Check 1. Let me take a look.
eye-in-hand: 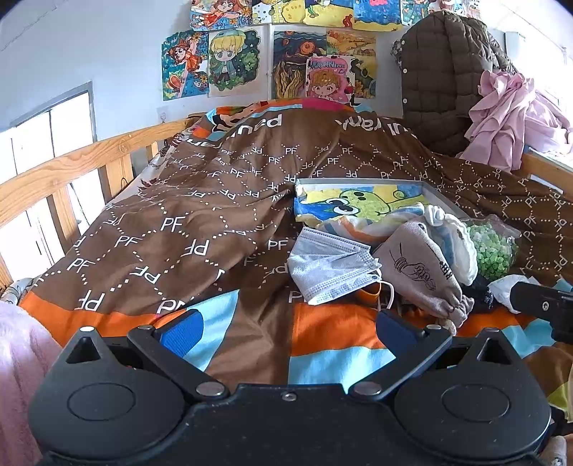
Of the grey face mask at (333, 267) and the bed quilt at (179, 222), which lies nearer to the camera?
the grey face mask
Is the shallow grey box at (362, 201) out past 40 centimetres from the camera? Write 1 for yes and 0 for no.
1
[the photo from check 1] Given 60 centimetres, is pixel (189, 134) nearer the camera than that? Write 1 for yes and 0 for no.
0
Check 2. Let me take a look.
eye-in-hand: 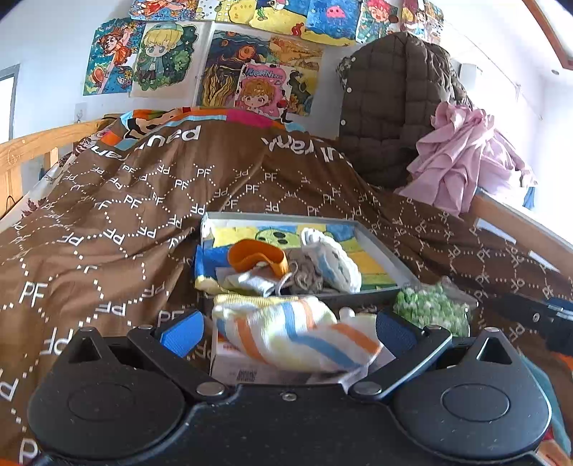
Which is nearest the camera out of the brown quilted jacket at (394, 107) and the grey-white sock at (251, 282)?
the grey-white sock
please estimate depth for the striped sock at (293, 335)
about 24 centimetres
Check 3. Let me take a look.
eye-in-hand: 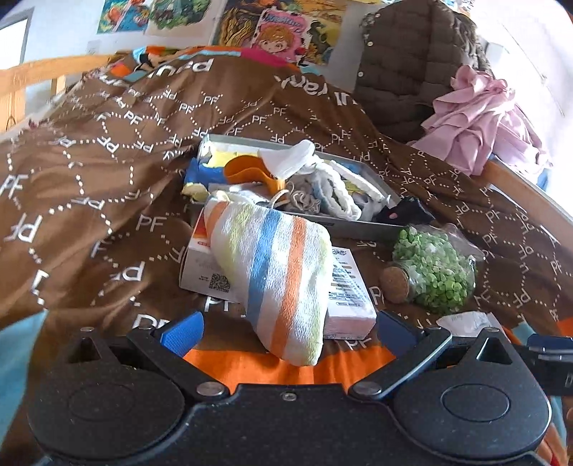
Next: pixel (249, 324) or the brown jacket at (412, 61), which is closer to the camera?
pixel (249, 324)
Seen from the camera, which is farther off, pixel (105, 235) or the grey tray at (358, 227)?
the grey tray at (358, 227)
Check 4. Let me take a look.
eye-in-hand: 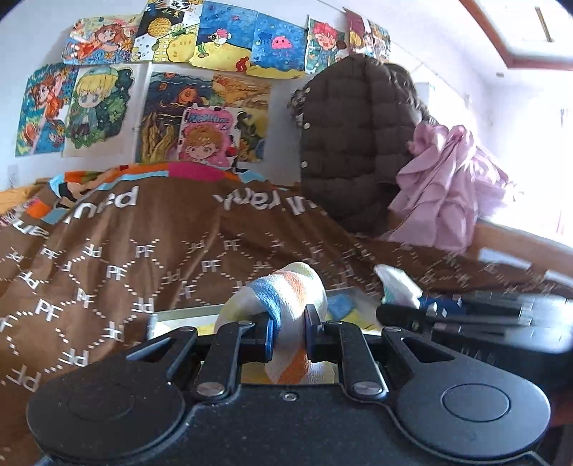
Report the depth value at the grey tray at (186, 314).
about 35 centimetres
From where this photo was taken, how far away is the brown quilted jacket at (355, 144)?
about 79 centimetres
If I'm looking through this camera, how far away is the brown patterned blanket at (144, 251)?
about 42 centimetres
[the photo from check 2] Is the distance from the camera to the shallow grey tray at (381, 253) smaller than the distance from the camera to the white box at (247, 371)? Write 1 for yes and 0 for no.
0
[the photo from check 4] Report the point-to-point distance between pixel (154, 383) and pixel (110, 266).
about 38 centimetres
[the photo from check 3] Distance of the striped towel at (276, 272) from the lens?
about 19 centimetres
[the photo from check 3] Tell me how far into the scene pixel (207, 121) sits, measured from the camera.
about 51 centimetres
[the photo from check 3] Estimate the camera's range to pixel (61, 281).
about 15 centimetres
